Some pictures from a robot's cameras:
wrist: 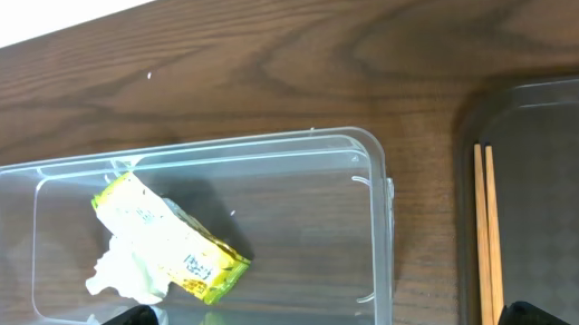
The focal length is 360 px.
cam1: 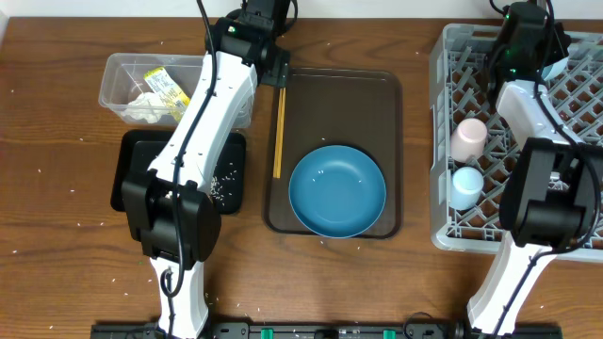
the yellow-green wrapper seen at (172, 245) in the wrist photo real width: 5.1 cm
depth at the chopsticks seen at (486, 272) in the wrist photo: 25.6 cm
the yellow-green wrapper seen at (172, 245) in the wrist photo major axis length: 13.1 cm
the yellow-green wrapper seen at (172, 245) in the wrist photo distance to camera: 29.4 cm
